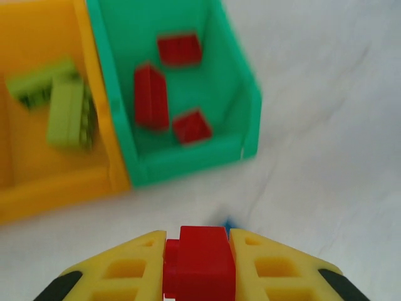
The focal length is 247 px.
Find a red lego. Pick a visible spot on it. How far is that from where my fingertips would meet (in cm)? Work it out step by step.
Where the fingertips would meet: at (199, 244), depth ≈ 9.3 cm
Red lego: at (200, 264), depth ≈ 6.7 cm
Ahead = object depth - fingertip depth = 6.7 - 9.3 = -2.6 cm
Right of the fingertips ≈ 0.0 cm
Down from the fingertips ≈ -0.4 cm
Total distance = sqrt(ahead^2 + right^2 + down^2) = sqrt((-2.6)^2 + 0.0^2 + (-0.4)^2) = 2.6 cm
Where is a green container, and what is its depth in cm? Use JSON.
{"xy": [188, 161], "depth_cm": 22.0}
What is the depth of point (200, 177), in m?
0.259
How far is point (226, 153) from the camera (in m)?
0.228
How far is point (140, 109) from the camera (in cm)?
24.6
